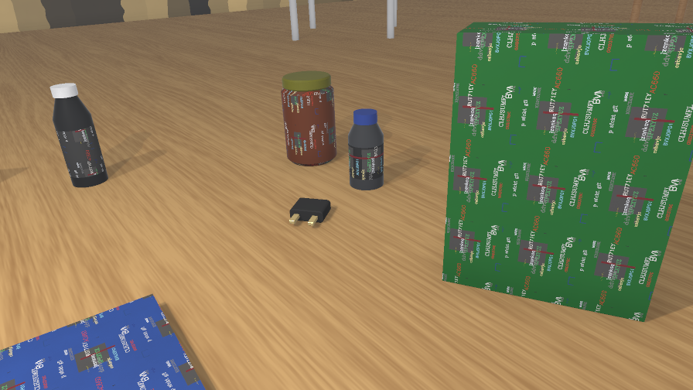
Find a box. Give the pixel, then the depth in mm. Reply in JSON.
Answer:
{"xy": [568, 159], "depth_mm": 353}

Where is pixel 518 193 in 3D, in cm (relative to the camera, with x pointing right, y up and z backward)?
(13.6, 0.1, -37.8)

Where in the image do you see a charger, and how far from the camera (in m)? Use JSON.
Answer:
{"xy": [309, 210], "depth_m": 0.545}

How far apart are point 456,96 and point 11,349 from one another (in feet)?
1.26

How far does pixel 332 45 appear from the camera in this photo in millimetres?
1764

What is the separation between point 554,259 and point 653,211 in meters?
0.08

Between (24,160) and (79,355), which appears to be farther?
(24,160)

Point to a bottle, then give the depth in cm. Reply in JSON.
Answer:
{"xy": [77, 137], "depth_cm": 63.6}

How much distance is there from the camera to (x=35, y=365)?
13.50 inches

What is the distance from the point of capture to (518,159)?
1.203 ft

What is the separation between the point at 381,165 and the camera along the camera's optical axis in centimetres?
62.0

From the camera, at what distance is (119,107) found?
1.06 metres

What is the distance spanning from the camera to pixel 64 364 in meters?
0.34

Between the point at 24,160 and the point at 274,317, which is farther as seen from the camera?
the point at 24,160

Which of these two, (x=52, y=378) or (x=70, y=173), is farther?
(x=70, y=173)

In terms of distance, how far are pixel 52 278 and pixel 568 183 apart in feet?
1.56

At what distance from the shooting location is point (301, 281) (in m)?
0.45

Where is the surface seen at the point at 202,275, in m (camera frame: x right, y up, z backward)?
(-0.139, -0.078, -0.462)

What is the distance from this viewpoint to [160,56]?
1.68m

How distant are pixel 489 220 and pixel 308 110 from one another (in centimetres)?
34.5
